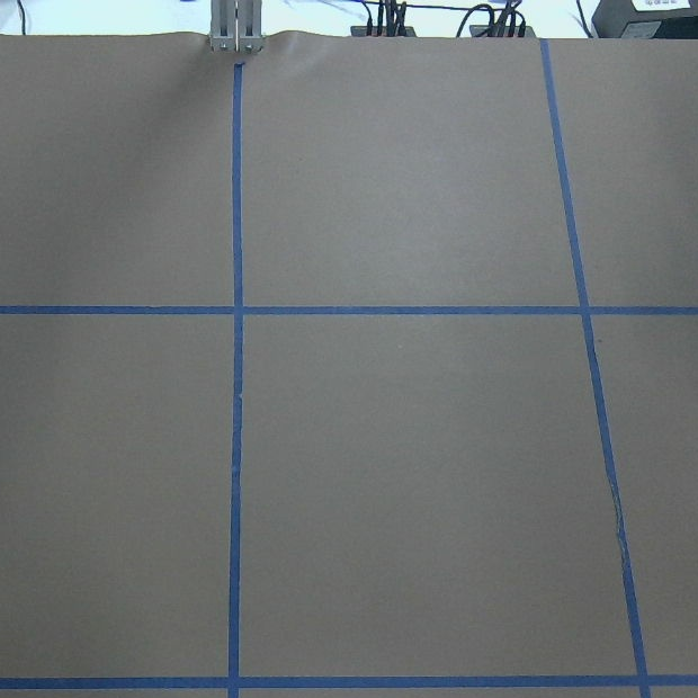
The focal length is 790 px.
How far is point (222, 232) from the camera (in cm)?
93.6
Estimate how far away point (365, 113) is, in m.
1.002
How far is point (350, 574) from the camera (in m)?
0.795
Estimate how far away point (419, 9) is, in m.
1.203
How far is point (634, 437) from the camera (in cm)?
85.4
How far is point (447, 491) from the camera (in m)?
0.828
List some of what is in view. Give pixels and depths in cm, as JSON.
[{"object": "black background cables", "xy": [392, 14], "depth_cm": 113.1}]
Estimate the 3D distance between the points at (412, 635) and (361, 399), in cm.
25.2
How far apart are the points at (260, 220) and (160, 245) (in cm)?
12.4
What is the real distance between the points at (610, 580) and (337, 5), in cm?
91.7
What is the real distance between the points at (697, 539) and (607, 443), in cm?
13.0
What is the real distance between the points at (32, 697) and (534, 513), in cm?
53.5
